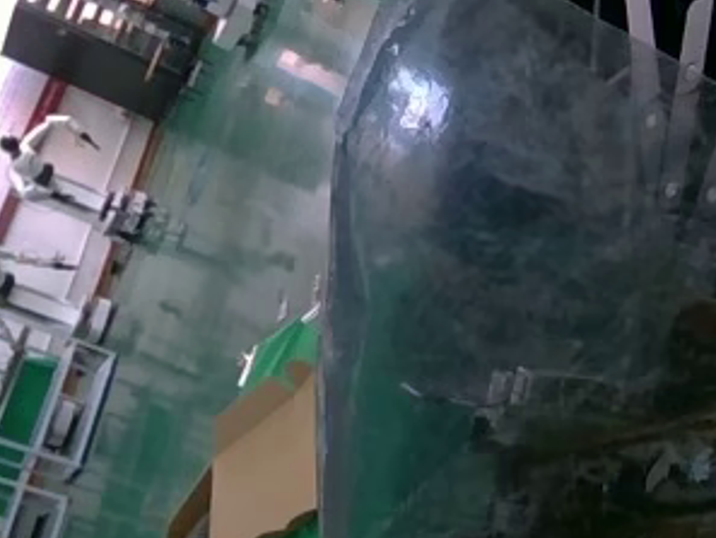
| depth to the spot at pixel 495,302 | 18.4 cm. |
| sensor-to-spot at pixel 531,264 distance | 18.6 cm. |
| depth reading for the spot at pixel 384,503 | 17.7 cm. |
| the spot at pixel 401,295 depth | 18.0 cm. |
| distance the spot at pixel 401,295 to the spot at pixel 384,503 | 3.9 cm. |
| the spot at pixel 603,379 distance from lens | 19.0 cm. |
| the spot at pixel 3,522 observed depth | 605.6 cm. |
